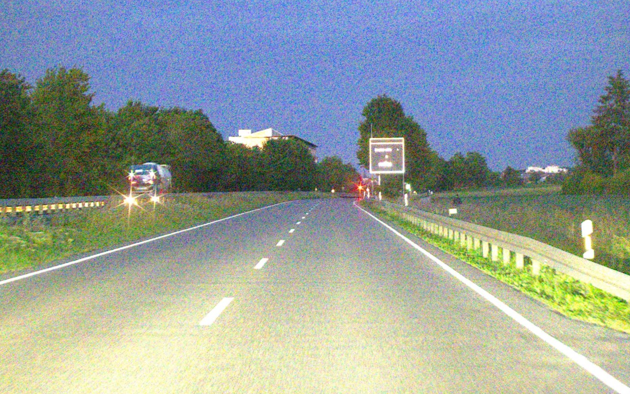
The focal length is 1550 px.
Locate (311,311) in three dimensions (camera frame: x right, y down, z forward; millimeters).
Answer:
(-48, 1365, 18657)

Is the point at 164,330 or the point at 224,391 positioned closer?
the point at 224,391

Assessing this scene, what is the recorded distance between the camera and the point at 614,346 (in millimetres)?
14692

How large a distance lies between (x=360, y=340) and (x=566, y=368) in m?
2.82

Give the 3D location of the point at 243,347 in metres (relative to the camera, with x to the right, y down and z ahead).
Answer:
(-0.67, 1.40, 14.47)

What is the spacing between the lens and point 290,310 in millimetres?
18755

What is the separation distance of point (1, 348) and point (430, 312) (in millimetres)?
6011

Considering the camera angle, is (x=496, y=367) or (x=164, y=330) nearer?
(x=496, y=367)

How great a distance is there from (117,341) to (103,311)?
357 cm

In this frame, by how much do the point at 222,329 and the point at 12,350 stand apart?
2.73 meters

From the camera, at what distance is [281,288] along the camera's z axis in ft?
74.2

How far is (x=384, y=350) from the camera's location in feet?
46.5

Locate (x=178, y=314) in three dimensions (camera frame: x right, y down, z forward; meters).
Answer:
(-1.57, 1.34, 17.82)

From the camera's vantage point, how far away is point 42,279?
24.1 metres

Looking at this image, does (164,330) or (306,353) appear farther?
(164,330)

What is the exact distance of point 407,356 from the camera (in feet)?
45.2

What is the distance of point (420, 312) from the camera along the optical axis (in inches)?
725

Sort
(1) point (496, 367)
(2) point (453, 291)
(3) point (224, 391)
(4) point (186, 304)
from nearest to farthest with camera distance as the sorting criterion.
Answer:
(3) point (224, 391) < (1) point (496, 367) < (4) point (186, 304) < (2) point (453, 291)

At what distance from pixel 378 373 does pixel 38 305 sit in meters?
7.36

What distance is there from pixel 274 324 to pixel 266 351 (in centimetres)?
271

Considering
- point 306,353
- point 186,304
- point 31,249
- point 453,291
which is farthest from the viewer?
point 31,249

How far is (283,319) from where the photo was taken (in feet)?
57.5

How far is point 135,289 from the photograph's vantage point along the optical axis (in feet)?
71.9
